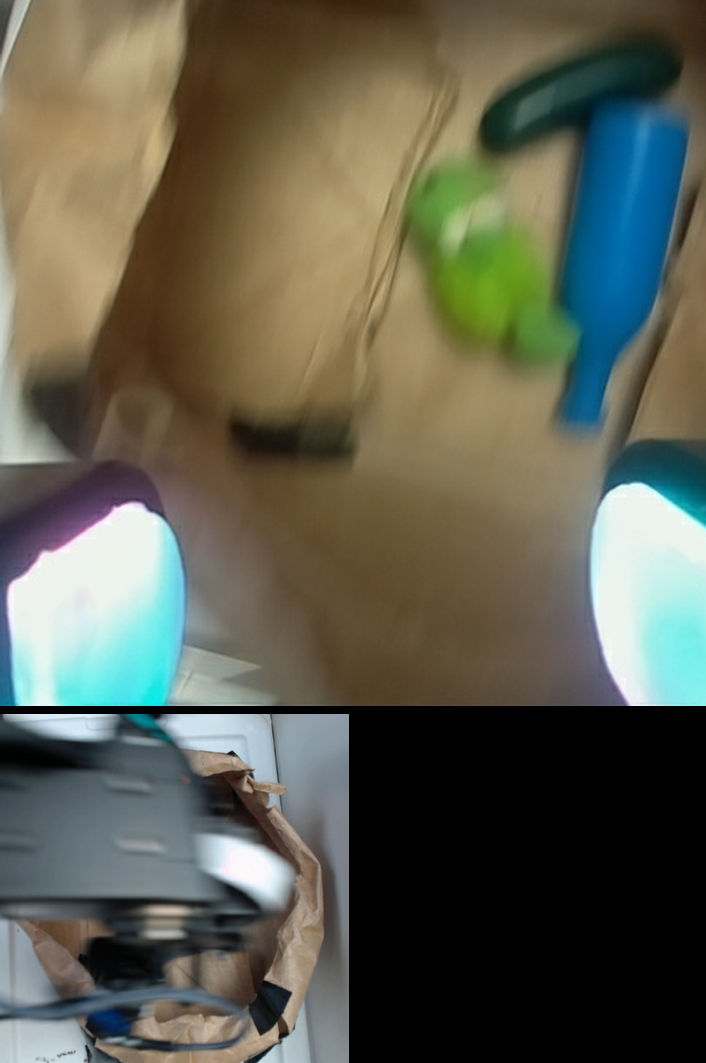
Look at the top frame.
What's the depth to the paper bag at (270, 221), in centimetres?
21.5 centimeters or so.

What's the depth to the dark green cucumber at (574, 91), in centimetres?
19.1 centimeters or so.

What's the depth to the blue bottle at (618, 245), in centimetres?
18.4 centimeters or so.

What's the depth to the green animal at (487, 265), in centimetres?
18.1 centimeters or so.

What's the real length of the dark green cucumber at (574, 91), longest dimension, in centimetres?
Best guess, 7.0 centimeters.

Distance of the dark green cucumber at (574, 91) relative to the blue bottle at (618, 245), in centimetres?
Estimated: 5.4 centimeters.

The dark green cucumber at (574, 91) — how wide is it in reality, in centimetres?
Best guess: 2.3 centimeters.

